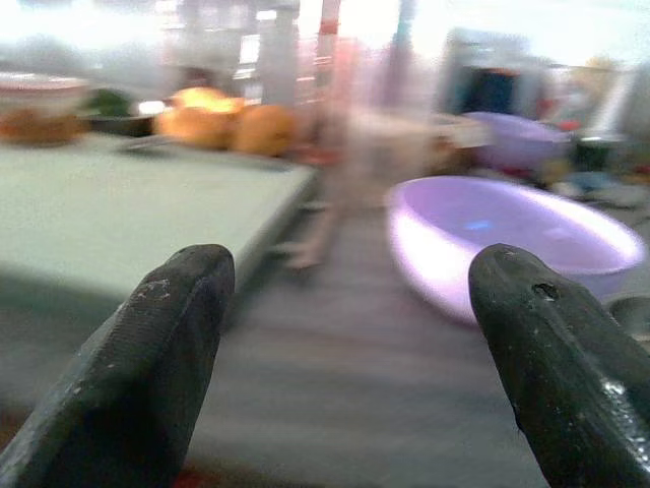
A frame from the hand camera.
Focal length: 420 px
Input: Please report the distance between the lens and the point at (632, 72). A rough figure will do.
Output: 621 millimeters
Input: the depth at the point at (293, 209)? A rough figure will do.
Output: 346 millimeters
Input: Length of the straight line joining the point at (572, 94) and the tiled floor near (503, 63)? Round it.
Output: no tiled floor in this image
